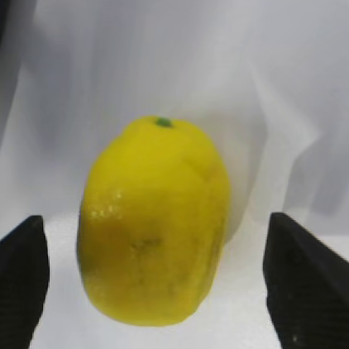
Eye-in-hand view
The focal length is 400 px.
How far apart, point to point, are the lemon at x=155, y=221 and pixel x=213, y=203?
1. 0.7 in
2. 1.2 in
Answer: 1
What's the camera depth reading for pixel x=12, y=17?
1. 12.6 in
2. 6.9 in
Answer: 2
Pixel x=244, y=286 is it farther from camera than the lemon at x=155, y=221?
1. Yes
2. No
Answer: 1
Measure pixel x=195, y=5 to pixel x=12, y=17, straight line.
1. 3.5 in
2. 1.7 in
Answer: 1
